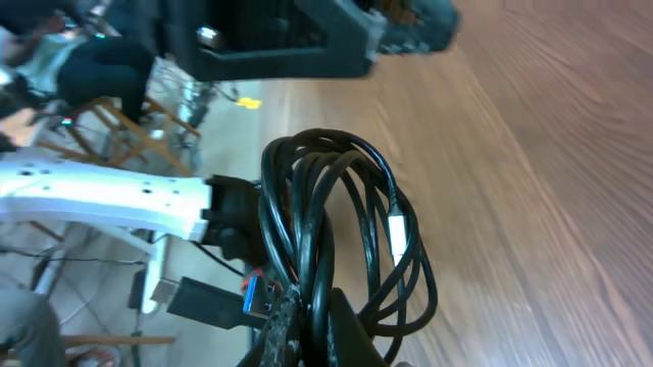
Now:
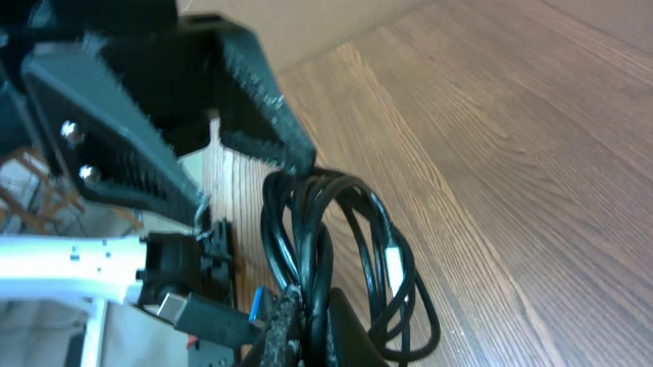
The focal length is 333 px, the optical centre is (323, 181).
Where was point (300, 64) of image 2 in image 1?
hidden
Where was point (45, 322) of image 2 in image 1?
[115, 257]
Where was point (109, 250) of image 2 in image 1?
[177, 187]
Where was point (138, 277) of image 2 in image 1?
[202, 217]
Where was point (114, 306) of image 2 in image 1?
[172, 250]
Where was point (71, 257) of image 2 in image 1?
[144, 190]
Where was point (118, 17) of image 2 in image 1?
out of view
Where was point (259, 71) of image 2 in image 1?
moved
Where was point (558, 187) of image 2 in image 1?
out of view
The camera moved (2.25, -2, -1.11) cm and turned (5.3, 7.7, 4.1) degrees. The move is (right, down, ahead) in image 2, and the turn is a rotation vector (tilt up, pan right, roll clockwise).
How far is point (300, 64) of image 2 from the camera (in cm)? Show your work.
Match in image 1: hidden, so can't triangulate
Estimated depth: about 85.3 cm
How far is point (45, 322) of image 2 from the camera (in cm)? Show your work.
Match in image 1: (115, 257)
Lens distortion: small
With the camera's turn undone = (115, 257) rotated by (-5.3, -7.7, -4.1) degrees = (47, 319)
Shift in y = 319 - 322 = -3 px, too small to triangulate
Estimated depth: about 169.8 cm
